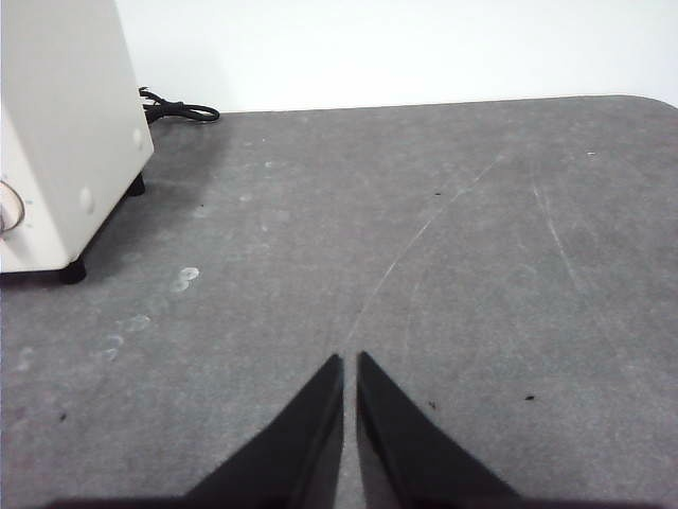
1. Let me know the depth of pixel (x=417, y=127).
615 mm.
2. Need the farther of pixel (x=31, y=373) and pixel (x=131, y=471) from the camera.
Pixel (x=31, y=373).
3. Which is farther away in this picture, pixel (x=459, y=251) or pixel (x=661, y=416)?
Pixel (x=459, y=251).
4. Verify: pixel (x=33, y=278) has smaller depth from the camera than pixel (x=155, y=381). (yes/no)
No.
